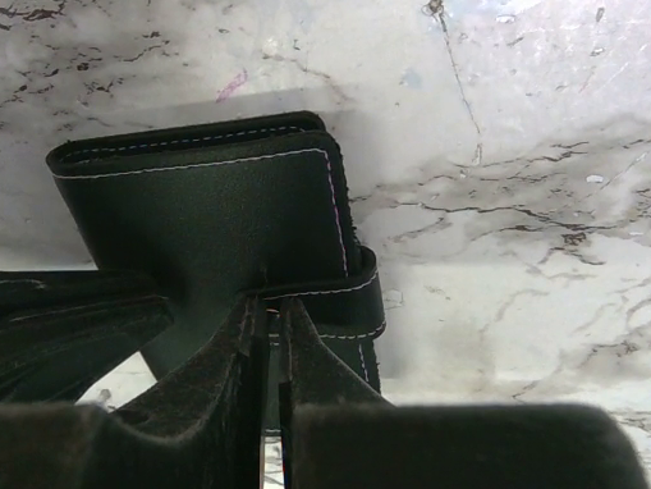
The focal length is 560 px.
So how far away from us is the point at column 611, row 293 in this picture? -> That's 6.2 inches.
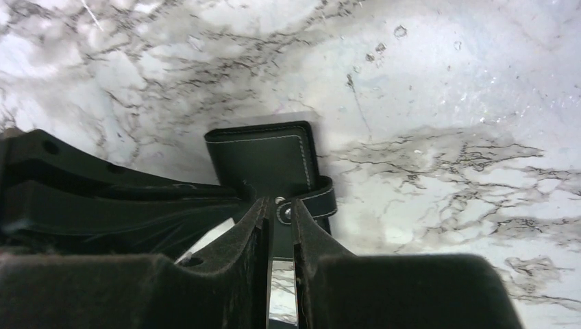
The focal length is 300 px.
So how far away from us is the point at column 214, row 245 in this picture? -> That's 3.4 inches.
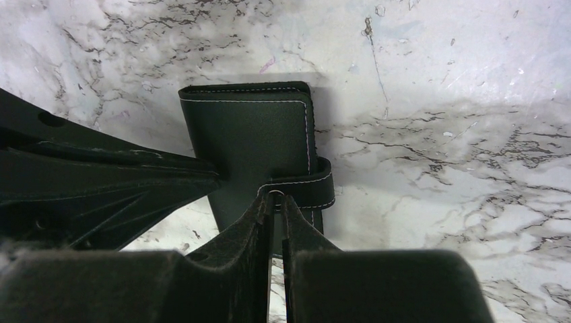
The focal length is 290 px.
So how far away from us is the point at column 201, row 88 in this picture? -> That's 6.4 inches.
